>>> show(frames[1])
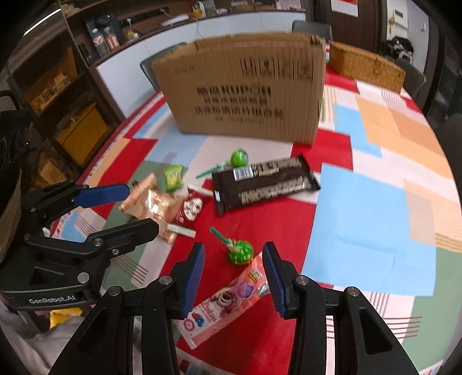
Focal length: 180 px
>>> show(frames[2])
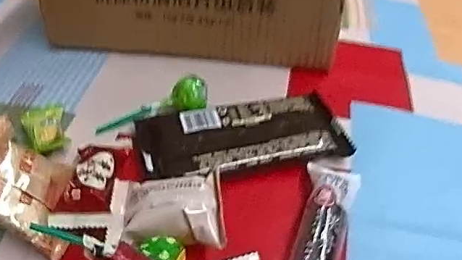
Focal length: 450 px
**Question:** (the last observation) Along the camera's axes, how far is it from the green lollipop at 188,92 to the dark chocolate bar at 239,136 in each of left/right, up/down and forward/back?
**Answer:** 2.9 centimeters right, then 2.9 centimeters down, then 2.2 centimeters back

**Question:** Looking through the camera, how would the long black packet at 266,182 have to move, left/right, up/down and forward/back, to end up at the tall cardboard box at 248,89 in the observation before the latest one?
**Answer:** 2.0 centimeters left, then 11.5 centimeters up, then 1.8 centimeters back

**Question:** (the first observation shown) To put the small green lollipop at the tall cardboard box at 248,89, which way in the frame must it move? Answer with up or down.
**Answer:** up

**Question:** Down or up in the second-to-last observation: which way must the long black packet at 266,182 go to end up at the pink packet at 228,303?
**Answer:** down

